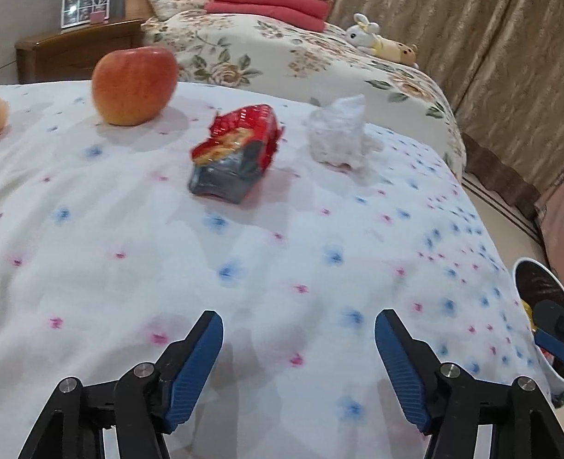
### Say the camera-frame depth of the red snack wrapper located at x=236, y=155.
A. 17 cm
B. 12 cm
A.

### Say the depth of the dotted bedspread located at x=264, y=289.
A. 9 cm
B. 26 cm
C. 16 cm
C.

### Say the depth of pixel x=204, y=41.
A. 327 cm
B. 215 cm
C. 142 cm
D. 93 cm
D.

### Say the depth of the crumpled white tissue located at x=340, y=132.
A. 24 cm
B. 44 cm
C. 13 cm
A.

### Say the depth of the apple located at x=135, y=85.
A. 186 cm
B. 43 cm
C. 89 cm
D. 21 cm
D.

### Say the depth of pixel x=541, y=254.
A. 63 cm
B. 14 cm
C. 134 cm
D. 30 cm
C.

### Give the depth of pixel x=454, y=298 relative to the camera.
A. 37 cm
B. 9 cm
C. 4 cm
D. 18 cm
D.

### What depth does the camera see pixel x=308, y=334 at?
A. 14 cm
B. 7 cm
A.

